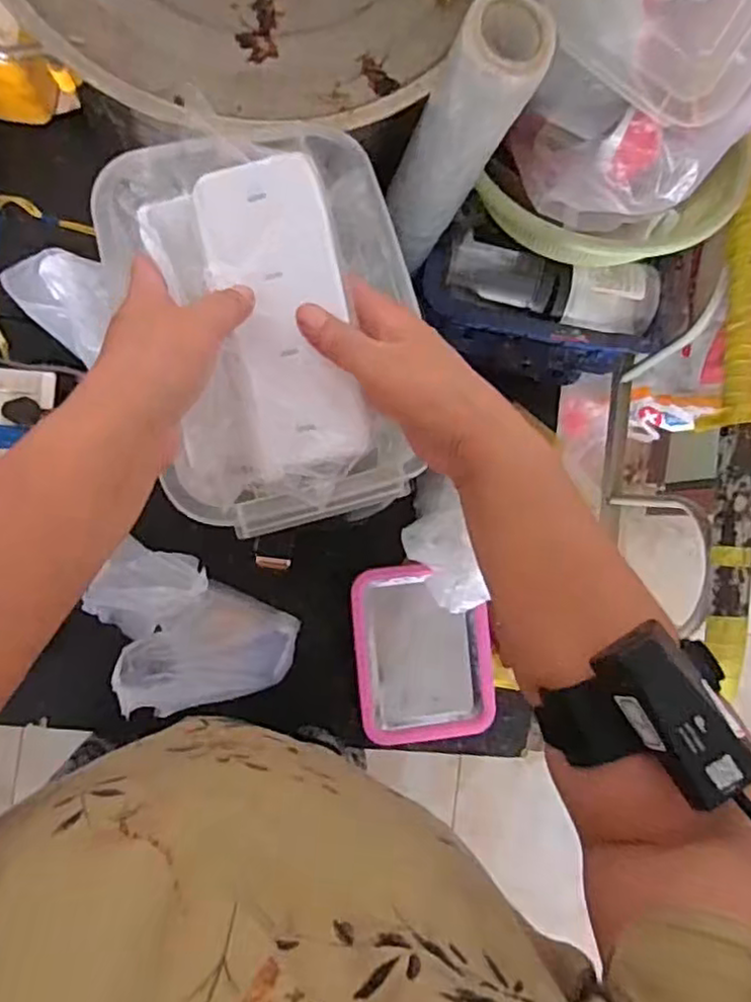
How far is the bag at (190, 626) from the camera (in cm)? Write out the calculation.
Edges: (91, 615), (293, 617)
True size ≈ 21.4 cm
Size in the image = √((293 - 91)² + (617 - 615)²) = 202 px
Focal length ≈ 680 px
Distance from the camera = focal length × true size / size in the image = 680 × 21.4 / 202 = 72.0 cm
